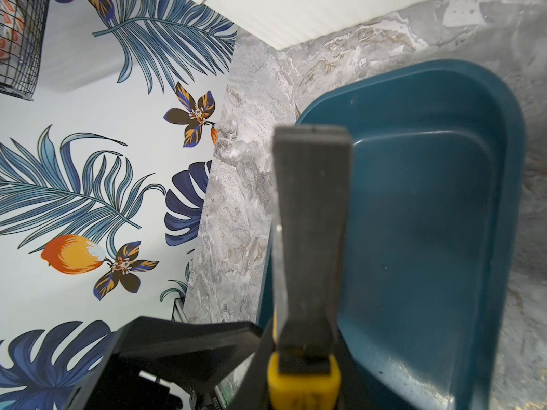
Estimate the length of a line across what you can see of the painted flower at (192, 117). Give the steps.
Physical size ≈ 11.0 cm
Endpoints: (184, 146), (198, 99)
Size in pixels = √((198 − 184)² + (146 − 99)²) = 49 px
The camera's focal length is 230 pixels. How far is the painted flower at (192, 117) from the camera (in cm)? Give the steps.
Distance = focal length × physical size / size in pixels = 230 × 11.0 / 49 = 51.6 cm
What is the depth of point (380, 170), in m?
0.207
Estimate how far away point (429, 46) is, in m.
0.194
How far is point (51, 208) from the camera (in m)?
0.408
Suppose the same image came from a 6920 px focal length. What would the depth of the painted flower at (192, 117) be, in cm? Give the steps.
Distance = focal length × physical size / size in pixels = 6920 × 11.0 / 49 = 1553.5 cm
